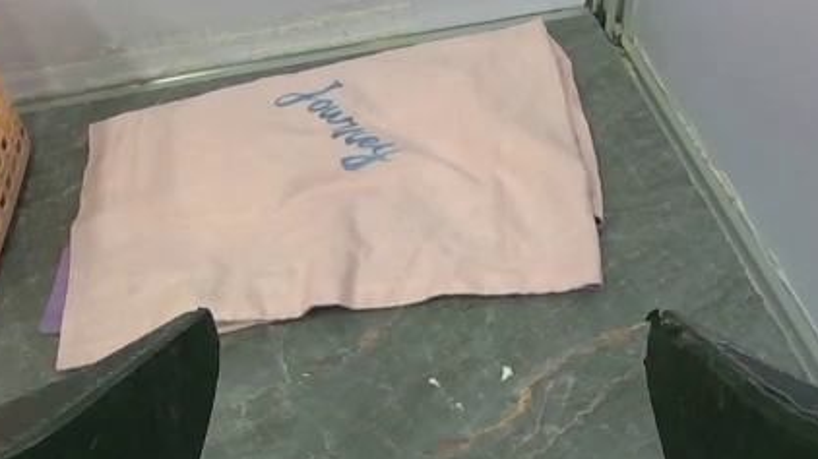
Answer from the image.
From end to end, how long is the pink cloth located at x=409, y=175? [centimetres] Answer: 41.5
